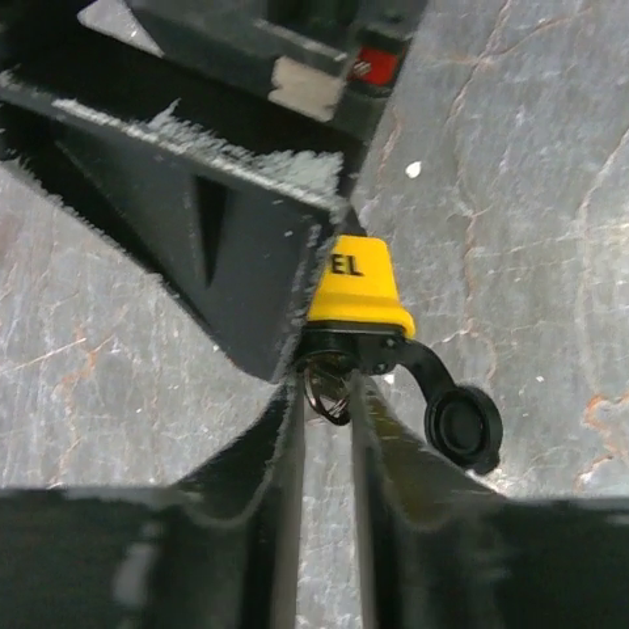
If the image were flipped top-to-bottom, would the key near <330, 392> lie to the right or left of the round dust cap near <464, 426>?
Left.
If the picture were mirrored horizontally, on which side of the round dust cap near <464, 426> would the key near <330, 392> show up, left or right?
Right.
